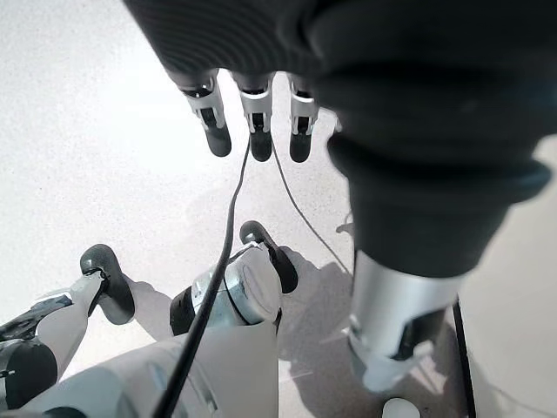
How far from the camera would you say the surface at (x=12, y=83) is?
Around 633mm.
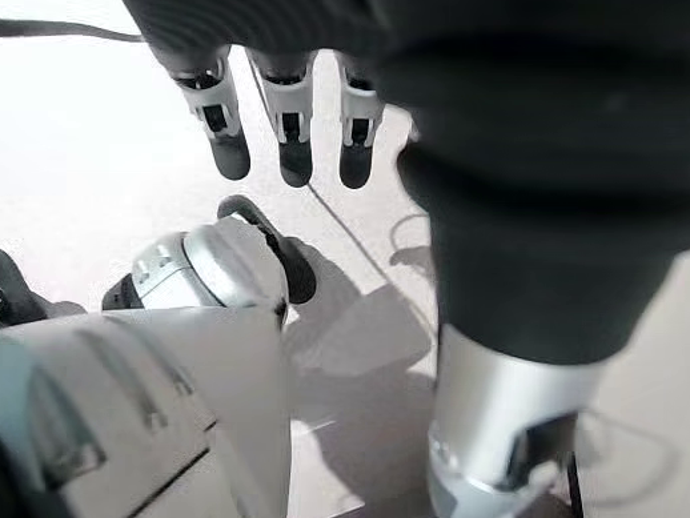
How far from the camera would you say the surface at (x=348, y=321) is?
Around 665mm.
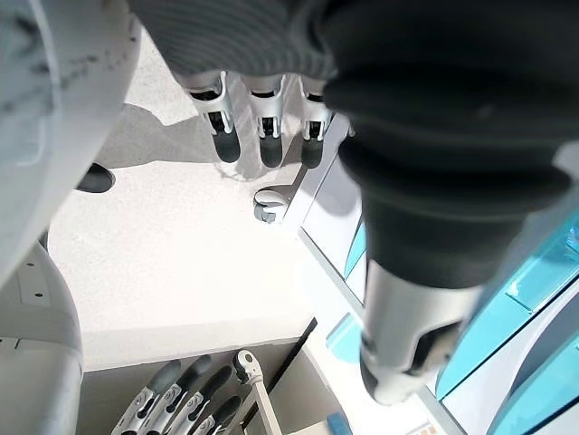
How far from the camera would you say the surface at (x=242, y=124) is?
Around 708mm.
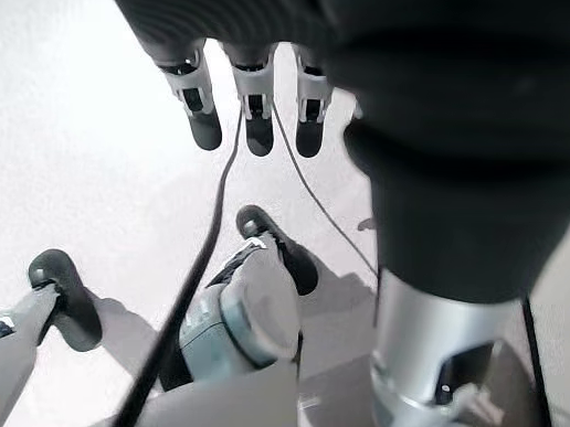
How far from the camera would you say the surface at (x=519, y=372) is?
Around 599mm.
